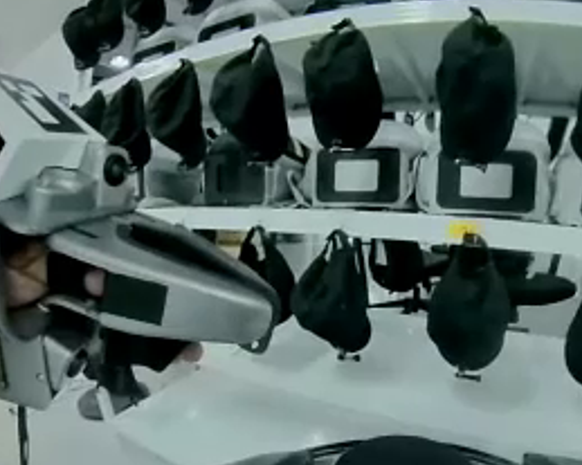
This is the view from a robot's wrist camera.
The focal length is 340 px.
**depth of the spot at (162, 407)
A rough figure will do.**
145 centimeters.

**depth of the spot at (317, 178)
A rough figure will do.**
93 centimeters.

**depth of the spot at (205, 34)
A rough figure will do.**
110 centimeters.

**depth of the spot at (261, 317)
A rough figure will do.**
16 centimeters.

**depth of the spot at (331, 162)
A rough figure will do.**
91 centimeters.

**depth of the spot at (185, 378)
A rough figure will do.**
171 centimeters.

